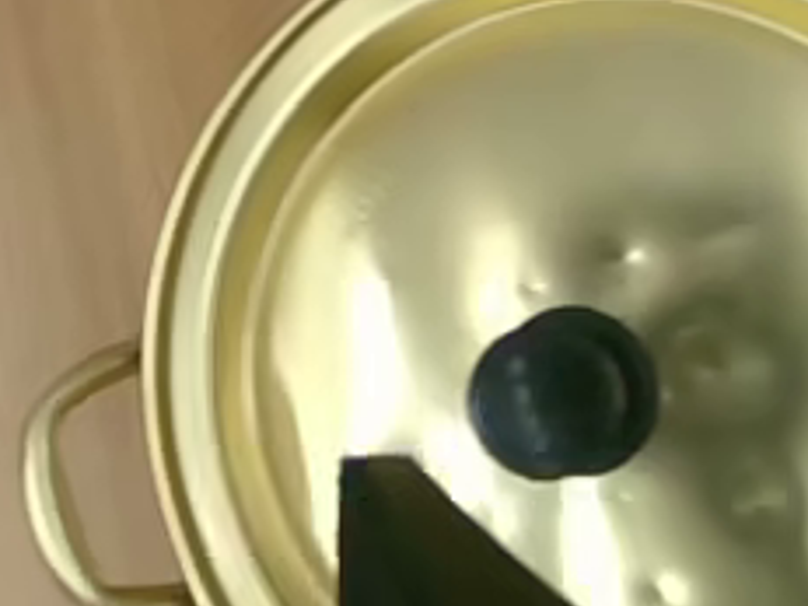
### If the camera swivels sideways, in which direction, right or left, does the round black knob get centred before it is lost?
right

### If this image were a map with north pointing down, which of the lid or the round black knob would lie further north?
the round black knob

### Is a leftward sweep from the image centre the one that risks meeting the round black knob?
no

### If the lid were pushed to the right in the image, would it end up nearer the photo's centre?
no

